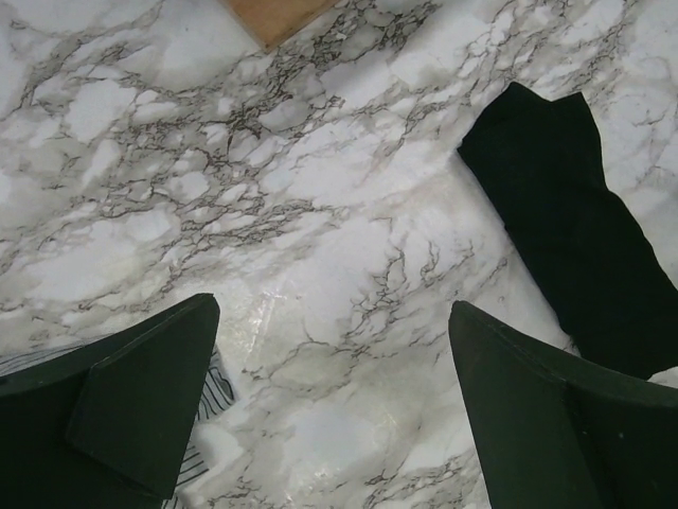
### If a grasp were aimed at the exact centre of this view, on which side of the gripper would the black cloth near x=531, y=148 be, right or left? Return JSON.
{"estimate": "right"}

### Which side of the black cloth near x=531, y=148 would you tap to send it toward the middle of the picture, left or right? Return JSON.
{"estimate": "right"}

